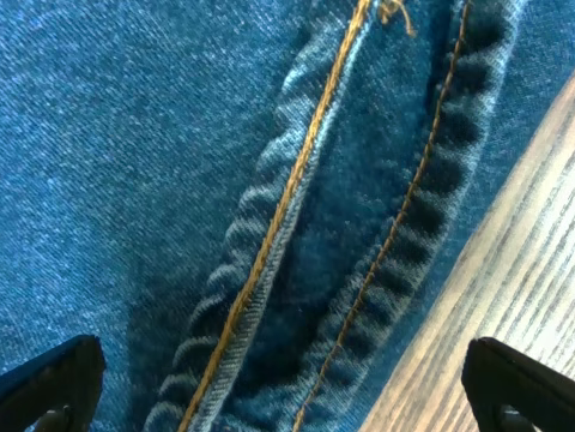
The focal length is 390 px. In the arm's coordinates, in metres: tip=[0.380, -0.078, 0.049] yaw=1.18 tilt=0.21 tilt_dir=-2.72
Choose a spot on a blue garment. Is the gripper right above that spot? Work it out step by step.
Blue garment: pixel (107, 115)
Going straight down, the gripper lands at: (287, 335)
Offset right in the picture ≈ -0.047 m
Offset up in the picture ≈ 0.056 m
Picture right, in the arm's axes = (cos(yaw), sin(yaw)) = (cos(1.18), sin(1.18)) = (0.381, 0.925)
Picture up, in the arm's axes = (-sin(yaw), cos(yaw)) = (-0.925, 0.381)
Move = offset right × picture right + offset up × picture up = -0.047 × (0.381, 0.925) + 0.056 × (-0.925, 0.381) = (-0.070, -0.022) m
Goal = tip + move = (0.380, -0.078) + (-0.070, -0.022) = (0.310, -0.100) m
Length of the move = √((-0.070)² + (-0.022)²) = 0.073 m
Lined up (within 0.02 m)? 0.073 ≥ 0.02, so no
